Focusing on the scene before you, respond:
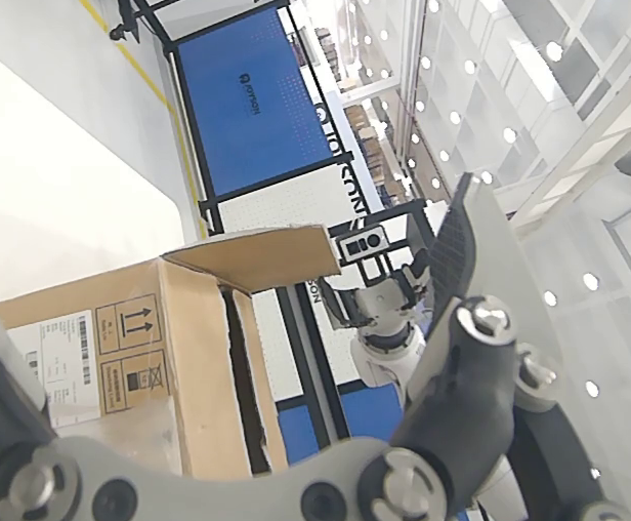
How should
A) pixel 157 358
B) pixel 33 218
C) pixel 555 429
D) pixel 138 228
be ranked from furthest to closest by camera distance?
pixel 138 228
pixel 33 218
pixel 157 358
pixel 555 429

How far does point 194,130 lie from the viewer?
3723 mm

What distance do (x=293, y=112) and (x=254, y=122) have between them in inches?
12.23

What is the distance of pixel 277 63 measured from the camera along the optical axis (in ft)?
12.29

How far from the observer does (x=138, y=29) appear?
3250mm

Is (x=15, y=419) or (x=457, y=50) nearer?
(x=15, y=419)

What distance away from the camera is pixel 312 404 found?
42.95 inches

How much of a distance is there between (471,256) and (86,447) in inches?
2.97

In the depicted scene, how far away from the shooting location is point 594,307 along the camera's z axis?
570.2 cm

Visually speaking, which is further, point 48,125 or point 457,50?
point 457,50

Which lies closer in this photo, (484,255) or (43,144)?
(484,255)

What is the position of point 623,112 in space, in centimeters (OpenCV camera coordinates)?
(258.6, -124.1, 437.2)

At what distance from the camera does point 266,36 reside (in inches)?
149.63

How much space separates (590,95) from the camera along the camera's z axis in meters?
4.67

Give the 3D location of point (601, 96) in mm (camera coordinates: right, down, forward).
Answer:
(2571, -1460, 4622)

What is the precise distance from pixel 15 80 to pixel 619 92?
4.90 m

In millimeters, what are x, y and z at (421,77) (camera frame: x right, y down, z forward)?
(1194, -2002, 5420)

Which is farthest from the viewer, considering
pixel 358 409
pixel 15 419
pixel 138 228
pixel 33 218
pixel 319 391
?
pixel 358 409

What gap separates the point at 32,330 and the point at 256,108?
357.7 cm

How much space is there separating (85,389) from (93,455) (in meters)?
0.30

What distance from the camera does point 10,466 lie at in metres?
0.07

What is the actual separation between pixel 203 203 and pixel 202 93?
957mm

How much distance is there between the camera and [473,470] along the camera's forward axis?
78 mm
